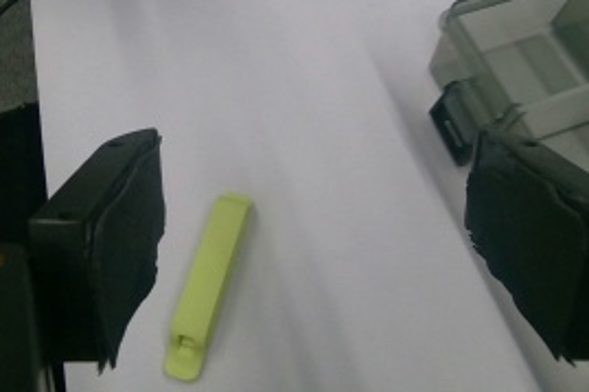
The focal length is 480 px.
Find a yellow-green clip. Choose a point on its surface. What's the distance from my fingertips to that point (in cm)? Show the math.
Where the fingertips would meet: pixel (310, 156), depth: about 11.2 cm
Yellow-green clip: pixel (209, 285), depth: about 16.9 cm
Ahead = object depth - fingertip depth = 16.9 - 11.2 = 5.7 cm
Right of the fingertips: about -3.1 cm
Down from the fingertips: about 4.9 cm
Distance = sqrt(ahead^2 + right^2 + down^2) = sqrt(5.7^2 + (-3.1)^2 + 4.9^2) = 8.1 cm
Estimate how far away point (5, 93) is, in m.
0.913
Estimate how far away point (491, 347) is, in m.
0.166
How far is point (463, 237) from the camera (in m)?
0.183
